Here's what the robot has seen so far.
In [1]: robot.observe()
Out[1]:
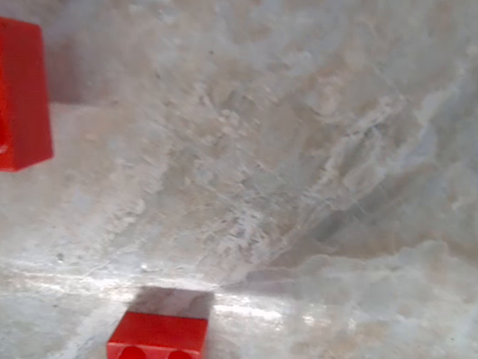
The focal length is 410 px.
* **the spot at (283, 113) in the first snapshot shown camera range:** 0.130 metres.
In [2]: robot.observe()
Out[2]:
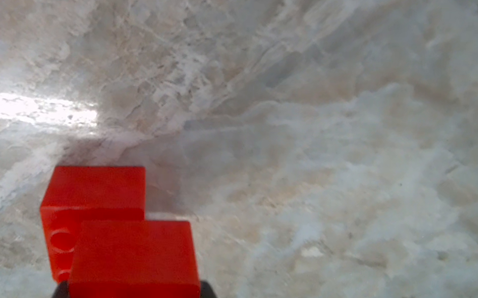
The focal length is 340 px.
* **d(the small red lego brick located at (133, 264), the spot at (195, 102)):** 0.048 metres.
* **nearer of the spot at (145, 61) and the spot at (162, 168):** The spot at (145, 61).
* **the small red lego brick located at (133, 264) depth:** 0.085 metres.
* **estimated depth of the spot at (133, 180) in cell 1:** 0.137 metres.
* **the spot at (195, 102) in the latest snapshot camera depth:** 0.106 metres.
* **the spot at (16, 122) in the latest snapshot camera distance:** 0.096 metres.
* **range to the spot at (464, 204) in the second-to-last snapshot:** 0.130 metres.
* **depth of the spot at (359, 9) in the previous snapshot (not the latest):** 0.122 metres.
